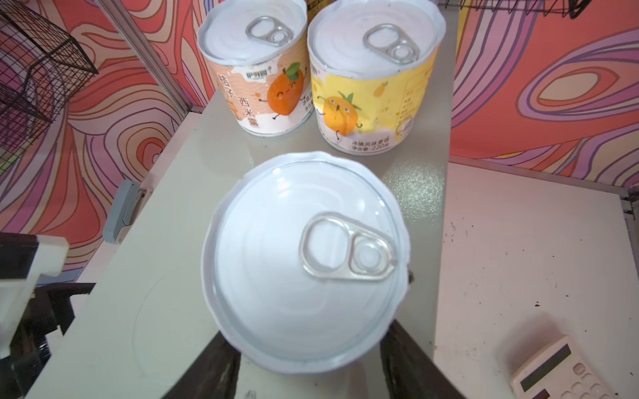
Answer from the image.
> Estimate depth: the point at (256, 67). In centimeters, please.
I'd say 13.6 cm.
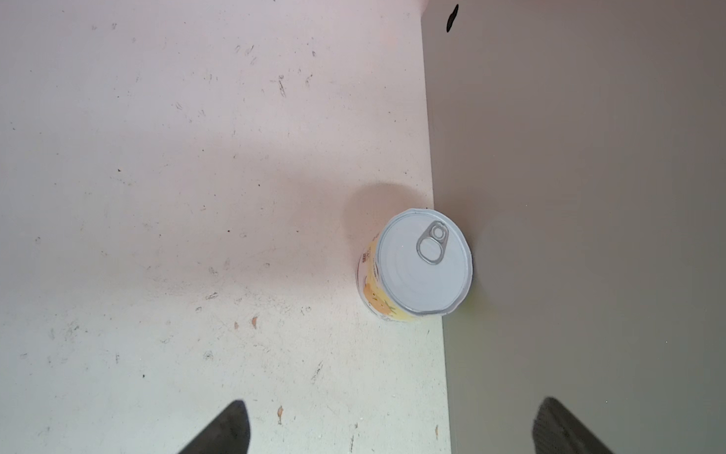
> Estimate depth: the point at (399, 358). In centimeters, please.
I'd say 26.8 cm.
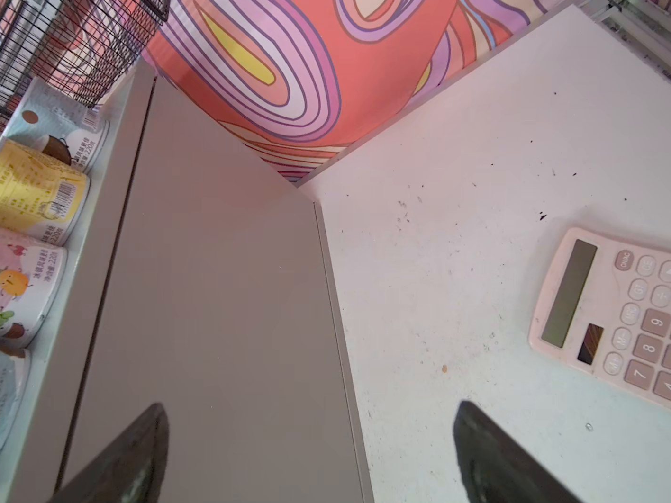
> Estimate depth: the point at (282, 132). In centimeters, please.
I'd say 59.4 cm.
